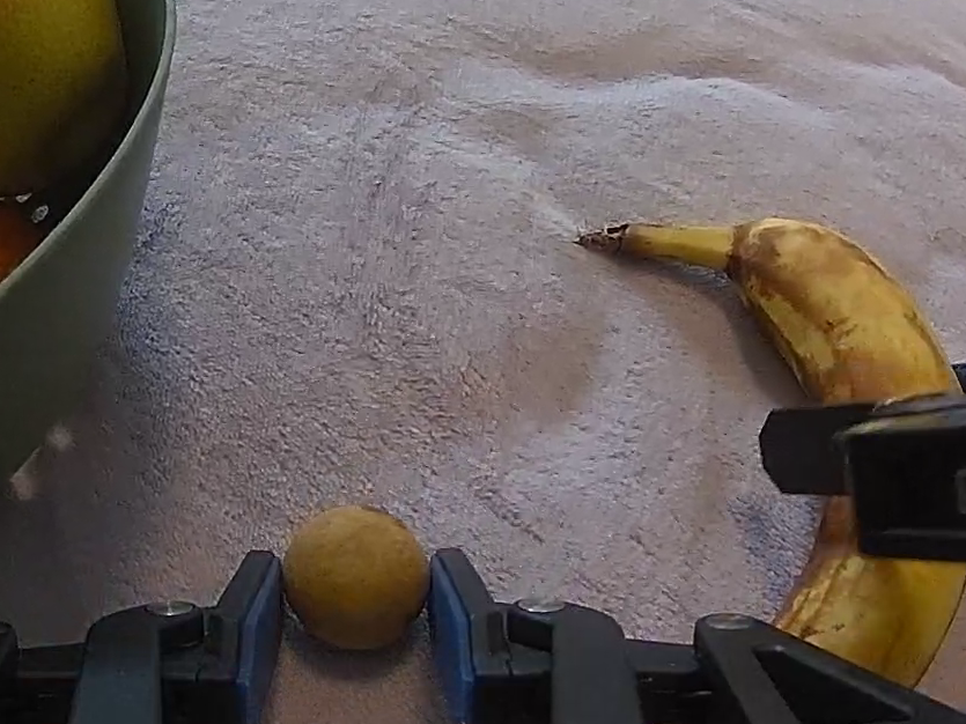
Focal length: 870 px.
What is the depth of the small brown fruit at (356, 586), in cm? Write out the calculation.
Actual size ≈ 2.6 cm
Edges: (356, 505), (356, 651)
Size in the image = 651 - 505 = 146 px
Depth = focal length * actual size / size in the image = 870 * 2.6 / 146 = 15.5 cm
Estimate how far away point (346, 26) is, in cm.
27.5
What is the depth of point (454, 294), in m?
0.21
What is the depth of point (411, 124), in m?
0.25
